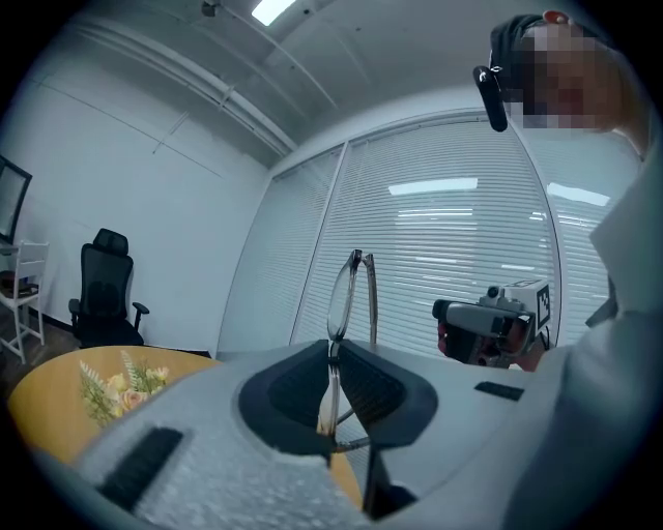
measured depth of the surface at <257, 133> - 56.1 in.
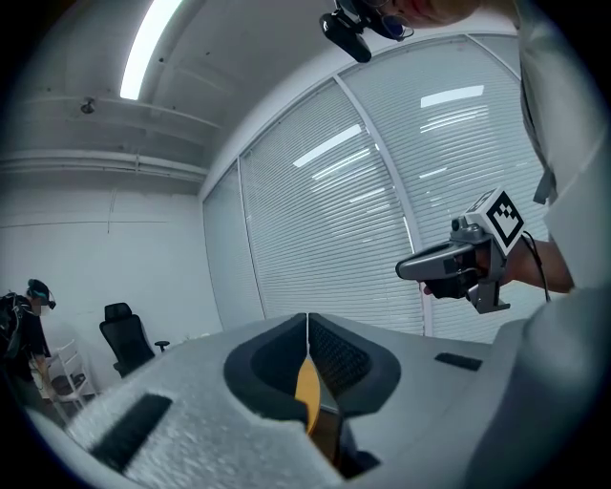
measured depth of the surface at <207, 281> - 73.1 in.
